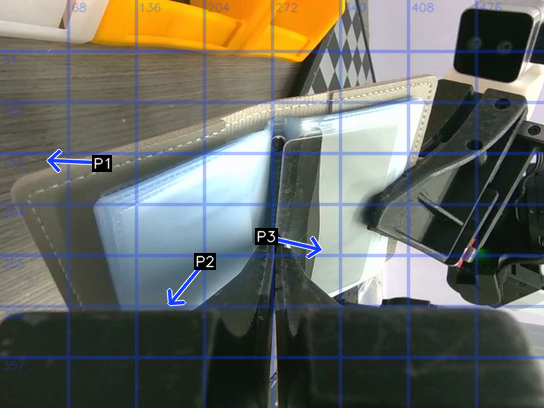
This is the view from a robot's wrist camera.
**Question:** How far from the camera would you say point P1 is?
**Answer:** 7.6 inches.

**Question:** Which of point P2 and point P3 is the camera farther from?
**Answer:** Point P3.

